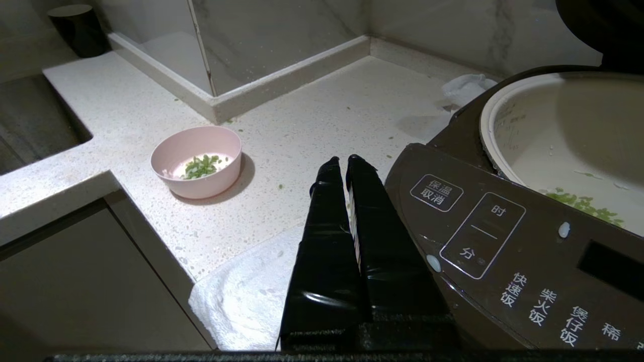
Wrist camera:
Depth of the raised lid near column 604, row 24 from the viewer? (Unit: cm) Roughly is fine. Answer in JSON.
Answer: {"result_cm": 28}
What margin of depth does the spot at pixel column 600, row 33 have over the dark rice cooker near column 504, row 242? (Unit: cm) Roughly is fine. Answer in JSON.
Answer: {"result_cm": 14}
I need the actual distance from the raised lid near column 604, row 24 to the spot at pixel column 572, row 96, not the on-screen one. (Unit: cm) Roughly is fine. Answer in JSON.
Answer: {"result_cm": 6}
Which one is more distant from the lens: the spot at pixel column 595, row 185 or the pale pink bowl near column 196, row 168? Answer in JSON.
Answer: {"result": "pale pink bowl near column 196, row 168"}
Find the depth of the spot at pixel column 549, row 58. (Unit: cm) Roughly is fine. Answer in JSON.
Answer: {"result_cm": 52}
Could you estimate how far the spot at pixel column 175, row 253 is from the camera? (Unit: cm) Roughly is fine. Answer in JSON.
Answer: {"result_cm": 37}
